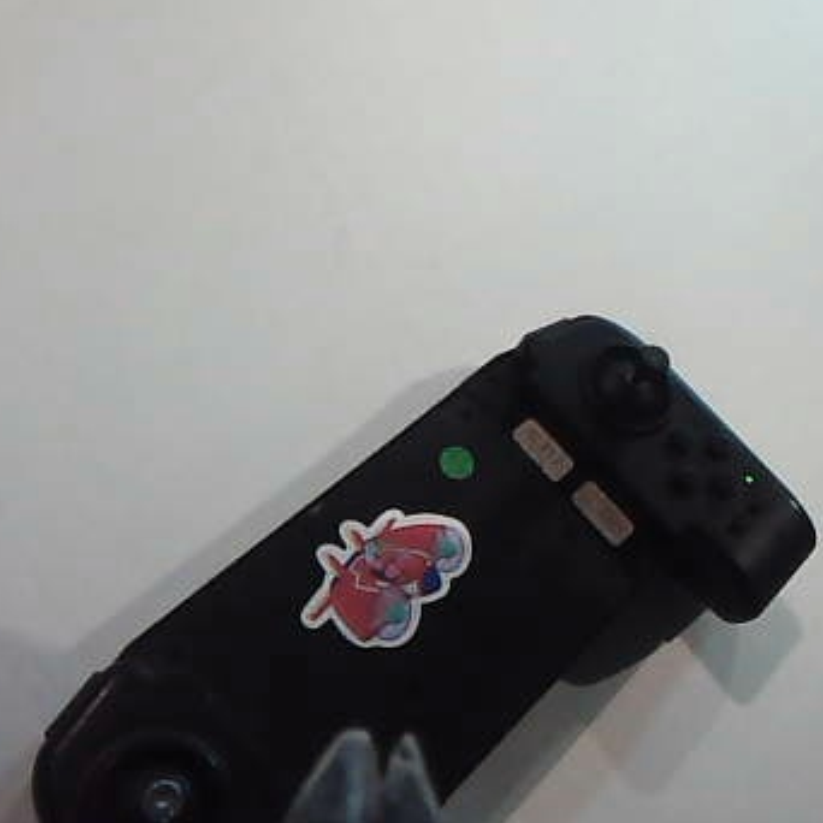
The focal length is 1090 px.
Question: How far is the remote control near (424, 612) from my fingertips? A rough figure will do. If something is missing from the image, reply "skip".
Answer: Measured at the fingertips, my distance to the remote control near (424, 612) is 197mm.

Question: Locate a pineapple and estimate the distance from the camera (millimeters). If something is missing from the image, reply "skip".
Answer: skip

